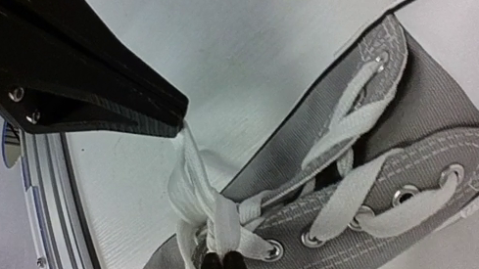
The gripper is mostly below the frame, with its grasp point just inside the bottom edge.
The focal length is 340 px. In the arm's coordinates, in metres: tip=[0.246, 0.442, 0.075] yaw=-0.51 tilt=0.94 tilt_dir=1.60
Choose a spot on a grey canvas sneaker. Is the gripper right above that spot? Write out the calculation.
Grey canvas sneaker: pixel (390, 151)
Where the gripper would land: (256, 255)
Gap right in the image ≈ 0.045 m
Gap up in the image ≈ 0.032 m
Image right, in the arm's axes = (cos(yaw), sin(yaw)) = (cos(-0.51), sin(-0.51)) = (0.873, -0.488)
Image up, in the arm's axes = (-sin(yaw), cos(yaw)) = (0.488, 0.873)
Move = gap right × image right + gap up × image up = 0.045 × (0.873, -0.488) + 0.032 × (0.488, 0.873) = (0.055, 0.006) m
New position = tip + move = (0.246, 0.442) + (0.055, 0.006) = (0.301, 0.448) m
Distance to move = √(0.055² + 0.006²) = 0.055 m
Lined up (within 0.02 m)? 0.055 ≥ 0.02, so no
